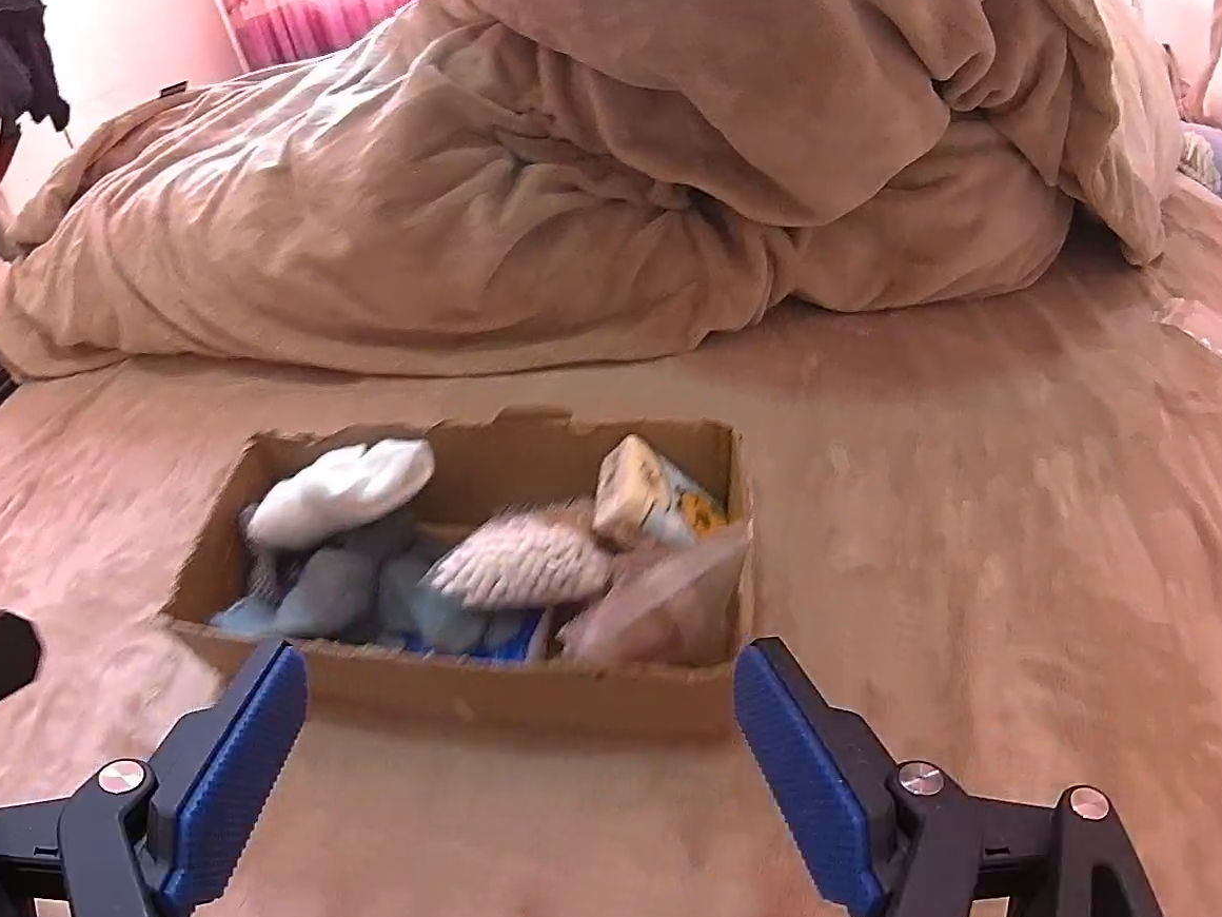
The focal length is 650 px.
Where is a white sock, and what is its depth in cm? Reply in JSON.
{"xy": [357, 484], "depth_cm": 27.6}
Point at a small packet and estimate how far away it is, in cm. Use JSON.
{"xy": [644, 498], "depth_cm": 26.0}
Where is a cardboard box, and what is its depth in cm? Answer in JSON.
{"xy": [527, 455], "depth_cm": 31.0}
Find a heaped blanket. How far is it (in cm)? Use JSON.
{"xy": [761, 46], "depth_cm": 24.5}
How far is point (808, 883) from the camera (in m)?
0.19
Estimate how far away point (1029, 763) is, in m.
0.19
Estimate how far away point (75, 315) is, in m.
0.60
